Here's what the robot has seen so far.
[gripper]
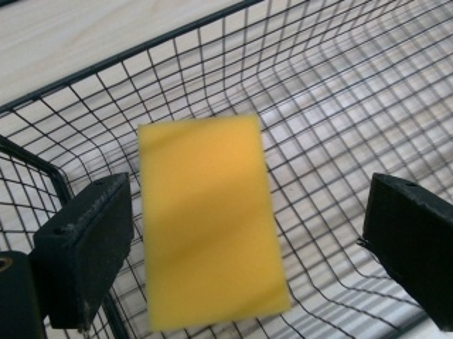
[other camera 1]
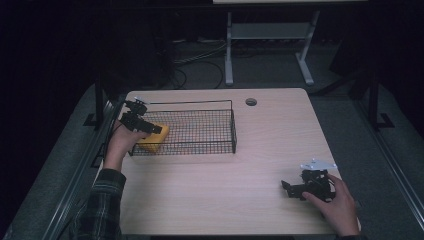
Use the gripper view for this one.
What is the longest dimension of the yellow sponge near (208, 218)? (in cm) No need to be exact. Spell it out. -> Ten centimetres.
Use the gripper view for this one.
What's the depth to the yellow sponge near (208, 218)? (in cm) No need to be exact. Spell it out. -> Fifteen centimetres.
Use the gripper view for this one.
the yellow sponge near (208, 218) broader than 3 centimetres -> Yes.
